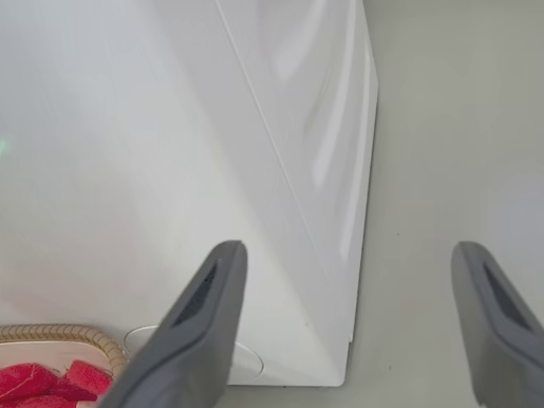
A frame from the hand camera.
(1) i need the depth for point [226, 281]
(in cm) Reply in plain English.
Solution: Point [226, 281] lies at roughly 9.1 cm from the camera.
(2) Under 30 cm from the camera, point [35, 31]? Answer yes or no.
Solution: yes
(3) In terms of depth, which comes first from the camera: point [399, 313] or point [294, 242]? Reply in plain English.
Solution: Between point [294, 242] and point [399, 313], the nearer to the camera turns out to be point [294, 242].
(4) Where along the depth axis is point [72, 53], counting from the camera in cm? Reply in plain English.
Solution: Point [72, 53] sits 19.5 cm from the camera.
